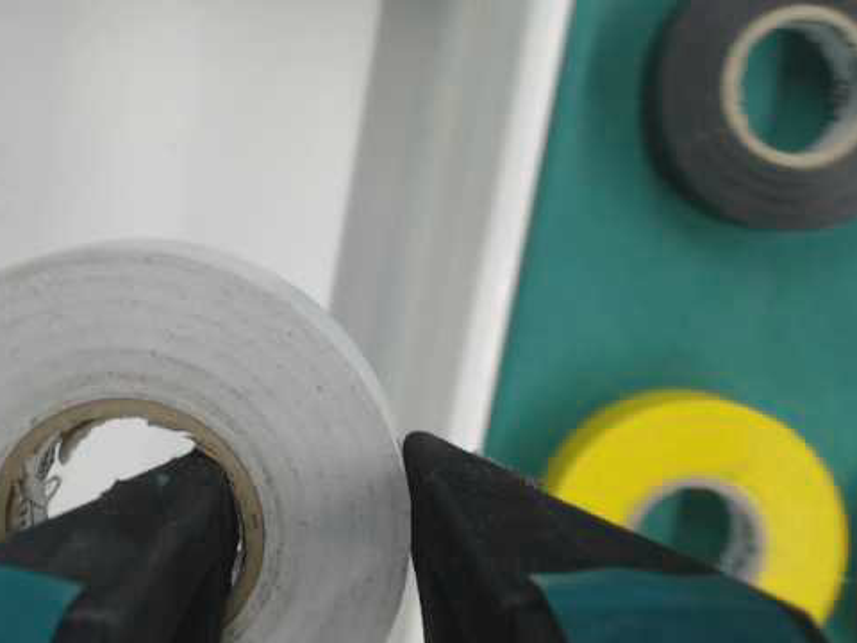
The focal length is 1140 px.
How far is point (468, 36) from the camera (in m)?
0.286
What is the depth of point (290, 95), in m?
0.294
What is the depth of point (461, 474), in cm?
12.7
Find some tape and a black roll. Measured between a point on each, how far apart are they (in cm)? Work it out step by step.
Tape: pixel (654, 445), depth ≈ 28.6 cm
Black roll: pixel (757, 186), depth ≈ 27.2 cm
Offset across the image ≈ 6.6 cm
Depth offset = 28.6 − 27.2 = 1.4 cm
Distance = √(offset across the image² + depth offset²) = √(6.6² + 1.4²) = 6.7 cm
